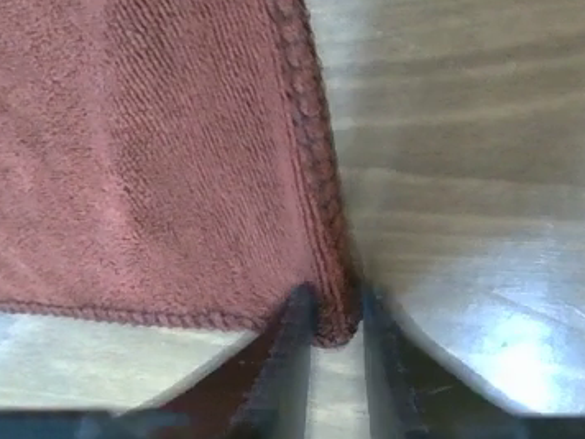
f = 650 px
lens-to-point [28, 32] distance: 5.6 in
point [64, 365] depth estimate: 9.2 in
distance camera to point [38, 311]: 8.2 in
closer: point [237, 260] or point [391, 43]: Point [391, 43]
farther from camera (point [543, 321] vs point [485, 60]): Point [543, 321]
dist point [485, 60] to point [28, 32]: 3.8 in
